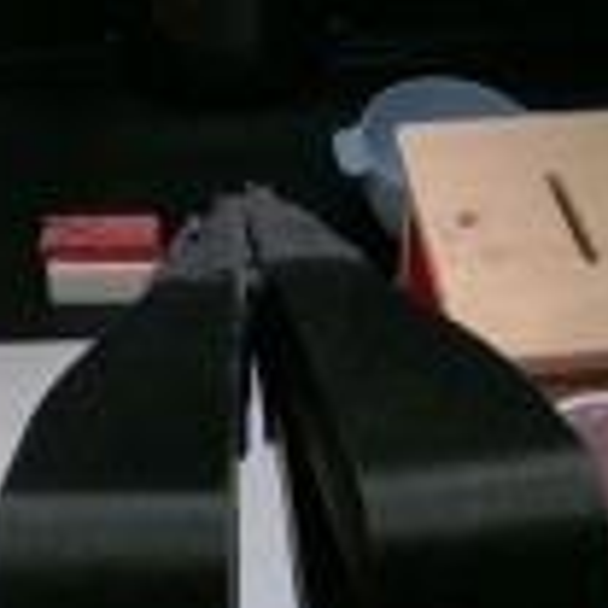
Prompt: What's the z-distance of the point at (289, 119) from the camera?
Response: 72.4 cm

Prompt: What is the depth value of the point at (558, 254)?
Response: 45.8 cm

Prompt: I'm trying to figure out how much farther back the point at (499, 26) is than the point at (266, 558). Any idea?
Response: 36.8 cm

